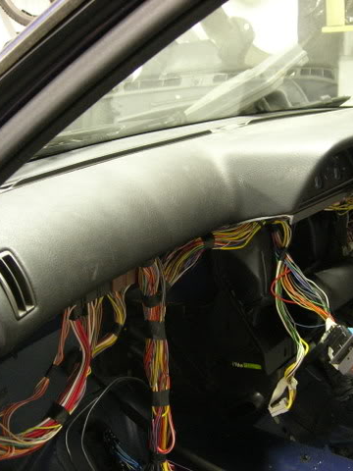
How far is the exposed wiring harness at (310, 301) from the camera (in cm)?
125.0
